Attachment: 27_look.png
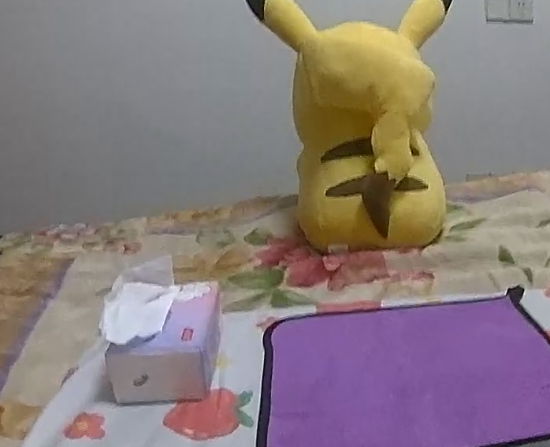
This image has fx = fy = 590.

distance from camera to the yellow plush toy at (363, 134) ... 34 inches
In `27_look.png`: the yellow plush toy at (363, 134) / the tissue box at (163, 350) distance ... 19 inches
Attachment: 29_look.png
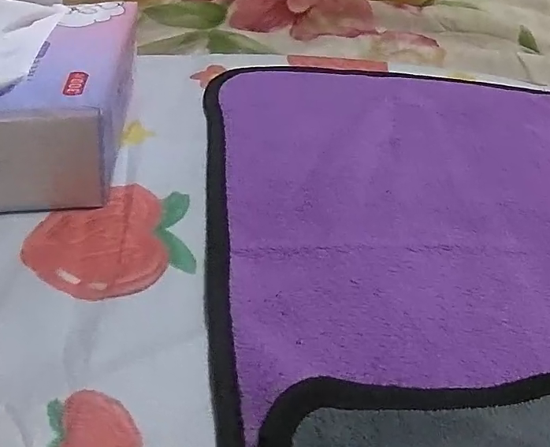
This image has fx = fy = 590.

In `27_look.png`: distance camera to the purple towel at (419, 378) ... 20 inches
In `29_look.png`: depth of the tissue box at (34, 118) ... 9 inches
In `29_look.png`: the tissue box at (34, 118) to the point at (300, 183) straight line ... 5 inches
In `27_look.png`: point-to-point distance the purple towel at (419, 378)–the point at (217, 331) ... 8 inches
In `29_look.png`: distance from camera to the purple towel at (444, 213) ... 11 inches
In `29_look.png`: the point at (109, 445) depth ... 7 inches
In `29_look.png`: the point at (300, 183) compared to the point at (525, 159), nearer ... The point at (300, 183)
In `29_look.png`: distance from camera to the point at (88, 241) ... 10 inches
